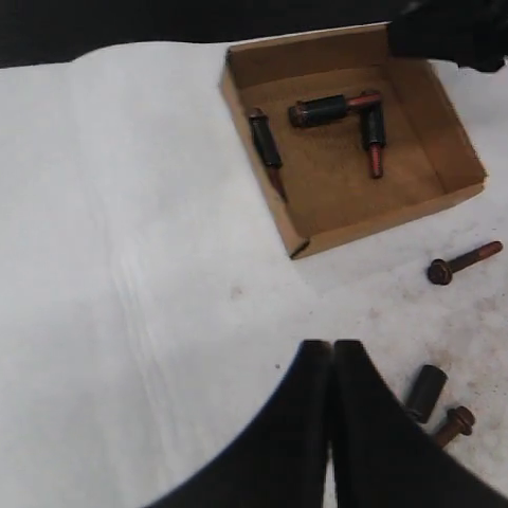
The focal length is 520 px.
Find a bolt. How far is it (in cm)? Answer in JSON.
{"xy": [453, 424], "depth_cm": 34.4}
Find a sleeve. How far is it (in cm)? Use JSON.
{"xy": [427, 392], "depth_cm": 34.2}
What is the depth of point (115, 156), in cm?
34.7
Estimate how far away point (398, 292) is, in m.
0.380
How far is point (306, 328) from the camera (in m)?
0.347
